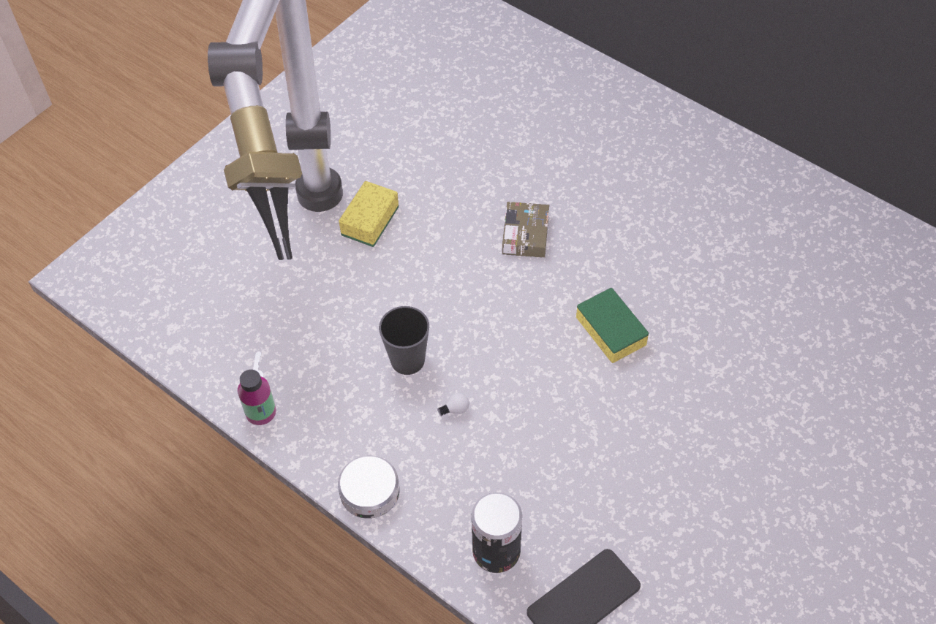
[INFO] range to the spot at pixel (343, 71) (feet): 7.1
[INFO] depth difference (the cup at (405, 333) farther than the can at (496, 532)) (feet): 0.9
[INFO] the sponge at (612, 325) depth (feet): 5.9
